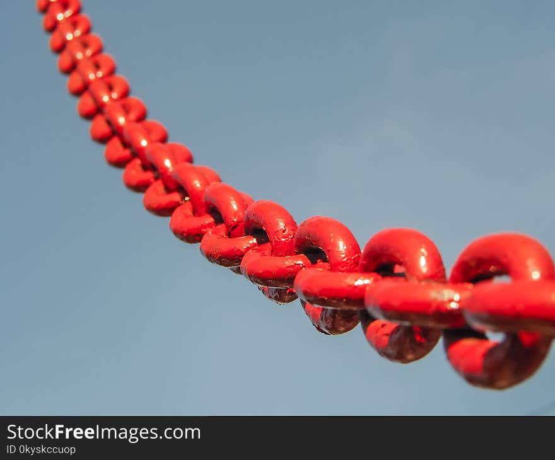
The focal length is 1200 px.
the glossy red link at (x=414, y=270) depth: 309 mm
